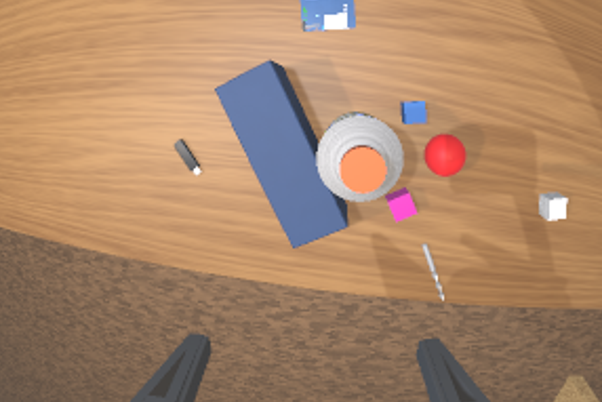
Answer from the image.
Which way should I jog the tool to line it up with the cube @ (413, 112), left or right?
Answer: right
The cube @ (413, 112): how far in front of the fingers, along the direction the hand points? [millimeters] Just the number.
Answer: 256
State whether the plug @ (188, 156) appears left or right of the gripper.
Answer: left
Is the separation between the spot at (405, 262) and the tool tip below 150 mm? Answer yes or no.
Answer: no
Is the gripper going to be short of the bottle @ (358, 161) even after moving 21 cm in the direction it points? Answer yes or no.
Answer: no
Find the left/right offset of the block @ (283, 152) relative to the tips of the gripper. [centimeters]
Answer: 2.9 left
